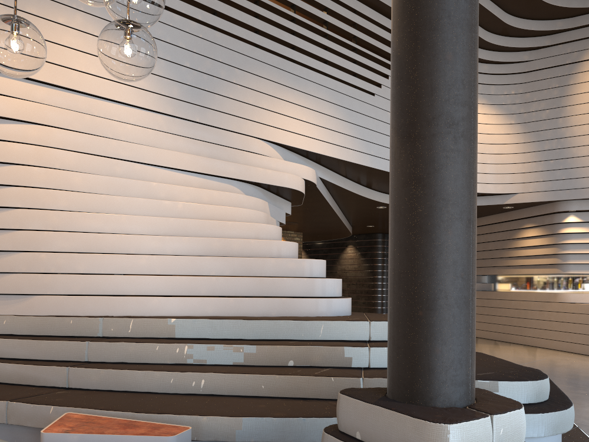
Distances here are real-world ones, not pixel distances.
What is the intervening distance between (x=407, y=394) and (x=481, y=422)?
323mm

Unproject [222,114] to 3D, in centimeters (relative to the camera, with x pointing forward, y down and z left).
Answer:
(581, -115, 79)

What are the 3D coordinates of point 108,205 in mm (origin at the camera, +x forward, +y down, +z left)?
(4677, -133, 1673)

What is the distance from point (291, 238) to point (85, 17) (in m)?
8.96

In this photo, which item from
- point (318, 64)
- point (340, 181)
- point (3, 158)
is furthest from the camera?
point (340, 181)

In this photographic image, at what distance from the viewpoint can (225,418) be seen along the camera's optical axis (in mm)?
3134

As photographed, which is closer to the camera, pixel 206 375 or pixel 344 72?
pixel 206 375

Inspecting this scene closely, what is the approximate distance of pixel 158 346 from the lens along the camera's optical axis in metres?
3.95

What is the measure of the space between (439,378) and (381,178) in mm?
6532

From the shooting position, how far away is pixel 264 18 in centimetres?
643

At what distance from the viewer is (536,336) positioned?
33.5ft

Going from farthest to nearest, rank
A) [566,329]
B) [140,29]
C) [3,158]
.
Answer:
[566,329] > [3,158] > [140,29]

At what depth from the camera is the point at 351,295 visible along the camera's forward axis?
1566cm

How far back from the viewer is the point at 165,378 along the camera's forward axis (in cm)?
370

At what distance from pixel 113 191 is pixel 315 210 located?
16.7 ft

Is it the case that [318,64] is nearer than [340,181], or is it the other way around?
[318,64]

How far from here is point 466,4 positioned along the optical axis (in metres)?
2.28

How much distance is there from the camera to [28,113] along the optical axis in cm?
442

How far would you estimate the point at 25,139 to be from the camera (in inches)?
173

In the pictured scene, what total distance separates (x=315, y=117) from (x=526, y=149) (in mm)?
4722

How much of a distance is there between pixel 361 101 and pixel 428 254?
571 centimetres

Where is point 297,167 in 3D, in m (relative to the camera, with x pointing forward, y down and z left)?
(6.57, -0.66, -0.04)

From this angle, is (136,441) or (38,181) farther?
(38,181)
